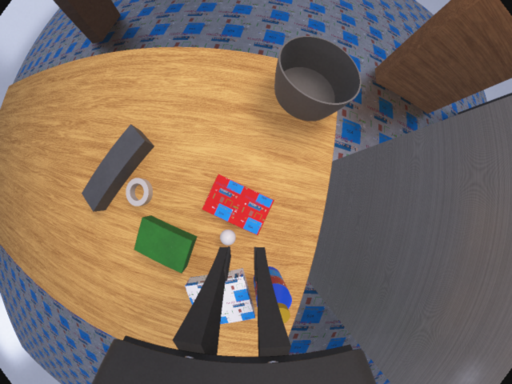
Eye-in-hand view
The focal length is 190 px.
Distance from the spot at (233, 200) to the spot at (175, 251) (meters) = 0.132
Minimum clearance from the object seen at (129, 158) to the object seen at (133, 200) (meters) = 0.017
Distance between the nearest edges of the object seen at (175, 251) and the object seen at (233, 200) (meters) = 0.051
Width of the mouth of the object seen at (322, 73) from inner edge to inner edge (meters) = 0.142
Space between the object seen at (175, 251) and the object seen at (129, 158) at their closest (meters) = 0.088
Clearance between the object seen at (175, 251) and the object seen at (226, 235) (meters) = 0.043
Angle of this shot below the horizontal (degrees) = 86
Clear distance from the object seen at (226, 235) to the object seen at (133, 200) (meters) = 0.148
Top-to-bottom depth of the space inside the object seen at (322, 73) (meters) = 0.090
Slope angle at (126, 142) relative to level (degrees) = 0
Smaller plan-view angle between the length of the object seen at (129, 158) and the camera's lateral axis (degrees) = 46
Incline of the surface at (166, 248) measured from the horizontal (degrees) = 0
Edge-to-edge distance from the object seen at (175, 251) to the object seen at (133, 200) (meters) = 0.023
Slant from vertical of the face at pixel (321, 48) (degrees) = 3
